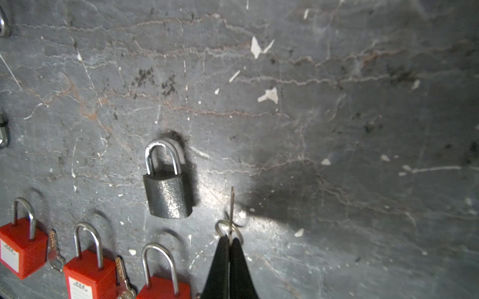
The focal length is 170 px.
If you measured the small black padlock at pixel (168, 203) with a tape, what would you get along its longest side? I need it in metres. No need to be exact.
Answer:
0.05 m.
Check which of the red plastic-bodied padlock at pixel (90, 280) and the small black padlock at pixel (168, 203) is farther from the camera.
Answer:
The red plastic-bodied padlock.
